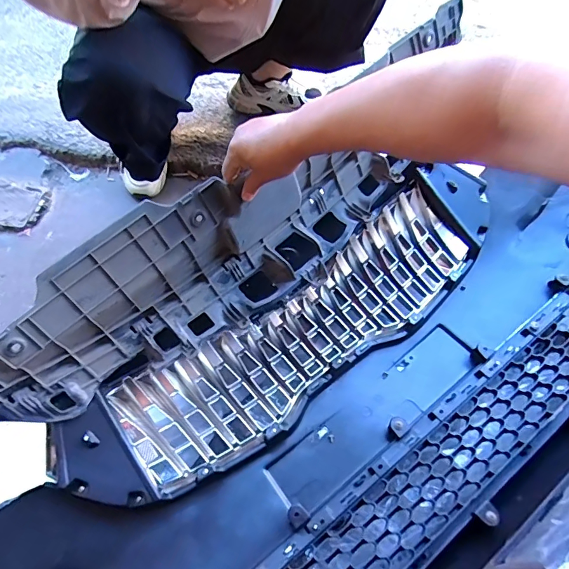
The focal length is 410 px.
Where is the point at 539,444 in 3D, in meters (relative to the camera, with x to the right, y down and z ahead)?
(0.358, 0.226, 0.605)

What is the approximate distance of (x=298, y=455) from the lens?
0.65 metres

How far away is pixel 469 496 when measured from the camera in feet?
1.88

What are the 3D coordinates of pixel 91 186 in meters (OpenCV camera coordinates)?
(-0.460, -0.233, 0.958)

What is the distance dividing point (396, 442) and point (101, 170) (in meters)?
0.88

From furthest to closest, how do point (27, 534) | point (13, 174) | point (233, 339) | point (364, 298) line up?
1. point (13, 174)
2. point (364, 298)
3. point (233, 339)
4. point (27, 534)

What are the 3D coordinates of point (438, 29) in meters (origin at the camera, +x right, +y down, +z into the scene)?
(0.255, -0.424, 0.705)

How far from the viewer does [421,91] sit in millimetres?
348

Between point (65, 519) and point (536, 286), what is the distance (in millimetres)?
855

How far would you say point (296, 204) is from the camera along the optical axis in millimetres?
669

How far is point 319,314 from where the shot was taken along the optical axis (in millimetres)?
739

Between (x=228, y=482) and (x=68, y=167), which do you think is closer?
(x=228, y=482)

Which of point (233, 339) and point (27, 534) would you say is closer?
point (27, 534)

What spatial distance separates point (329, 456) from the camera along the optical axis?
63.8 cm

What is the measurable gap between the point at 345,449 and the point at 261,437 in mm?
129

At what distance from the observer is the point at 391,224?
0.80 m

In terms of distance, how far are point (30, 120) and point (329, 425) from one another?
3.393 ft

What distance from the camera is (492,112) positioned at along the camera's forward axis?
311 mm

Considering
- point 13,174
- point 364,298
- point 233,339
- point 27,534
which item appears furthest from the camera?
point 13,174

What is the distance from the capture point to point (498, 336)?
0.75 m

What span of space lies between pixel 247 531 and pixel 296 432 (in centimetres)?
15.6

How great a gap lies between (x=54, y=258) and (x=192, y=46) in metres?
0.52
